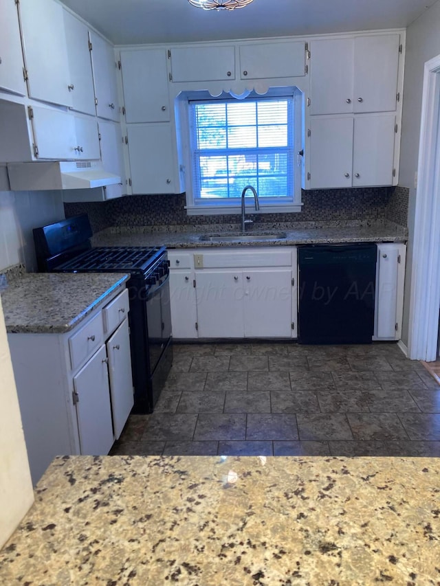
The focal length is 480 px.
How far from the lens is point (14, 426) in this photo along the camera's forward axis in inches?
30.6

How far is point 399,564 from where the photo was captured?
69 cm

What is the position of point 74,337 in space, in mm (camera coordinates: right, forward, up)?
(-612, 2033, -188)

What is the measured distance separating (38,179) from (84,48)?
1.23 meters

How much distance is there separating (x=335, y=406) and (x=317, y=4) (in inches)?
101

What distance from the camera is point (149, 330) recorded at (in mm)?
3014

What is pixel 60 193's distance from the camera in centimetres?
354

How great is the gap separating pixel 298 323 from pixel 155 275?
1.50m

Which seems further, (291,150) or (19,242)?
(291,150)

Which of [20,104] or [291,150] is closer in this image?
[20,104]

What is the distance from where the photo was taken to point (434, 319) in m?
3.66

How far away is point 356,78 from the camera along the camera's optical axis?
3.86m

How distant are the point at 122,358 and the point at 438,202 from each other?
2436 millimetres

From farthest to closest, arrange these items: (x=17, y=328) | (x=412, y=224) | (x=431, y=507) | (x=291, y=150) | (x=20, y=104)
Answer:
1. (x=291, y=150)
2. (x=412, y=224)
3. (x=20, y=104)
4. (x=17, y=328)
5. (x=431, y=507)

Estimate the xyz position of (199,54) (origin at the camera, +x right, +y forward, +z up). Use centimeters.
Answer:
(-16, 390, 193)

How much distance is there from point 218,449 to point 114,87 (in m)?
2.96

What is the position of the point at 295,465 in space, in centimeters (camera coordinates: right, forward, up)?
(15, 93, -33)

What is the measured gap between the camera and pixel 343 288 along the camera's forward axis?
12.9ft

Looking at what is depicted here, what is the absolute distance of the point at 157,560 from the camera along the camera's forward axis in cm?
71

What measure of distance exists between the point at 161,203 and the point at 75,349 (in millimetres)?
2703

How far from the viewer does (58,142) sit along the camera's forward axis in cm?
267

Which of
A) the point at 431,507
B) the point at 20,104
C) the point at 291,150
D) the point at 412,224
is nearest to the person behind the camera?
the point at 431,507

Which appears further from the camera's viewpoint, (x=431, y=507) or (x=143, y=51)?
(x=143, y=51)
